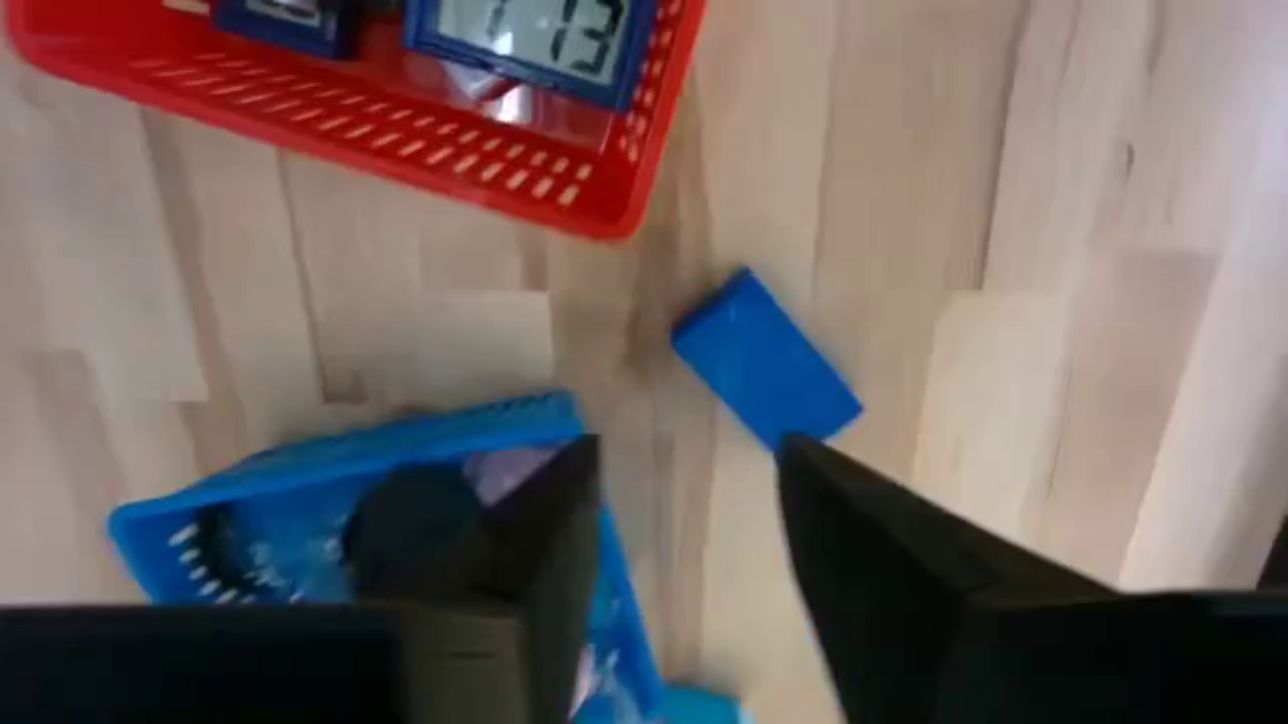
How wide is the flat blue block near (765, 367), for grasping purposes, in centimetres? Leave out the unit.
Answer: 3.4
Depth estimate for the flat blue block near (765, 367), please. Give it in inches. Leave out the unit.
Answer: 8.7
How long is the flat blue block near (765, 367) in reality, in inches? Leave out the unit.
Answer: 2.5
